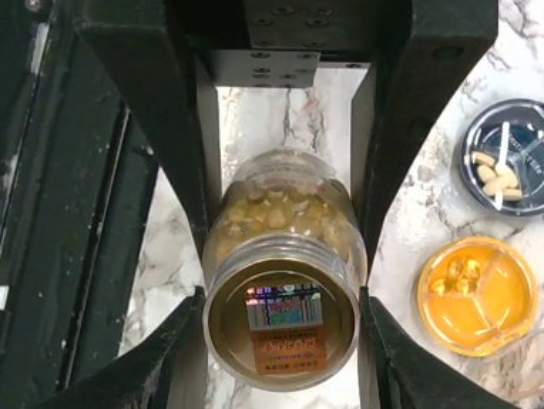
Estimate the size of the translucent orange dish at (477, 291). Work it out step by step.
Real size ≈ 7.4 cm
Edges: (426, 325), (527, 265)
Apparent size = √((527 - 426)² + (325 - 265)²) = 117 px
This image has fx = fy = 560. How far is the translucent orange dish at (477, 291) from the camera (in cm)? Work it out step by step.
Depth = focal length · real size / apparent size = 560 · 7.4 / 117 = 35.4 cm
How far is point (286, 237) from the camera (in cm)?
14.7
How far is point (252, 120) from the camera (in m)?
0.38
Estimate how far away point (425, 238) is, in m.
0.37
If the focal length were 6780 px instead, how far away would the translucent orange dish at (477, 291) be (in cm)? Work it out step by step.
Depth = focal length · real size / apparent size = 6780 · 7.4 / 117 = 428.8 cm
